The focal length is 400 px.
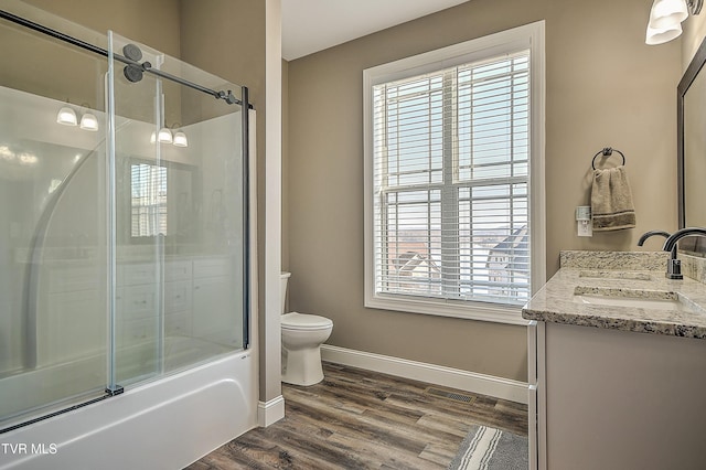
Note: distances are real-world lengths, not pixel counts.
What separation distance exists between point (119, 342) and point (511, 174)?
8.03 feet

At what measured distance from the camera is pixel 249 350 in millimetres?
2271

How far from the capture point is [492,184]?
2.73 m

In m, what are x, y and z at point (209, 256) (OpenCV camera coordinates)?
(-0.80, 0.12, 2.21)

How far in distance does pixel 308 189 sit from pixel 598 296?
2.48 metres

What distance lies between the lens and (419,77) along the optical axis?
9.84 feet

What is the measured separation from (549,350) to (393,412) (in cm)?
156

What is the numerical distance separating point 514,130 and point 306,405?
7.38ft

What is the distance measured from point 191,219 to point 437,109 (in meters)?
1.88

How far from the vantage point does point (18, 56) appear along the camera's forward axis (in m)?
1.75

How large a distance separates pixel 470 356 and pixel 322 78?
256cm

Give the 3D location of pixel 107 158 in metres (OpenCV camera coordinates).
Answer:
(-1.10, -0.34, 1.78)

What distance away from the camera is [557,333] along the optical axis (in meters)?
1.13

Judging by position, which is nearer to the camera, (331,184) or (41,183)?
(41,183)

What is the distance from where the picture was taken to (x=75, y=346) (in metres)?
1.83

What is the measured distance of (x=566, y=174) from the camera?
8.08 ft

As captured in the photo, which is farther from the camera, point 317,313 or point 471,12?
point 317,313

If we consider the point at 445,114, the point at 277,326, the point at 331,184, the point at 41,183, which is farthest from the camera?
the point at 331,184

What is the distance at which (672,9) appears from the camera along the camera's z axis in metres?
1.67

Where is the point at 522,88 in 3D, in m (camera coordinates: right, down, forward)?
(1.11, -0.96, 2.62)

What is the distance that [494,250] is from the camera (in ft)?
8.93

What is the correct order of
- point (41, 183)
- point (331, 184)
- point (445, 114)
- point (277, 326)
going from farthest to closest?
point (331, 184)
point (445, 114)
point (277, 326)
point (41, 183)

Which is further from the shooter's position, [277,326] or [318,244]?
[318,244]
